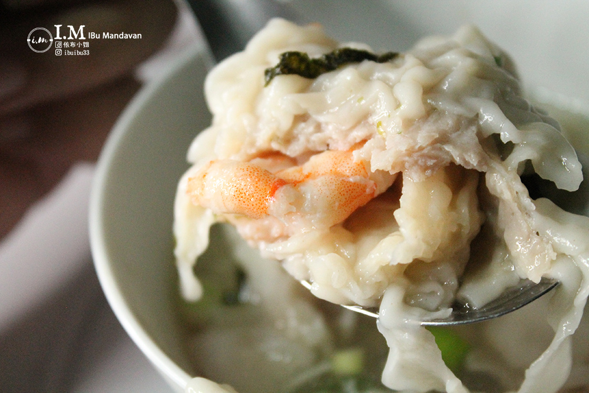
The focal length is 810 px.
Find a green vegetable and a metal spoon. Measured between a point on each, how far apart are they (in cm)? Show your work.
Green vegetable: at (321, 62), depth ~ 16.1 cm
Metal spoon: at (484, 312), depth ~ 14.6 cm
Difference across the image ~ 5.6 cm
Depth difference = 16.1 - 14.6 = 1.5 cm
Straight-line distance = sqrt(difference across the image**2 + depth difference**2) = sqrt(5.6**2 + 1.5**2) = 5.8 cm
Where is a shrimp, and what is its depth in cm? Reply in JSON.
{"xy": [288, 187], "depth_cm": 14.5}
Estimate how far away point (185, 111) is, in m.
0.215
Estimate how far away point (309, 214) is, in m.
0.147
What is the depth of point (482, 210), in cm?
15.4
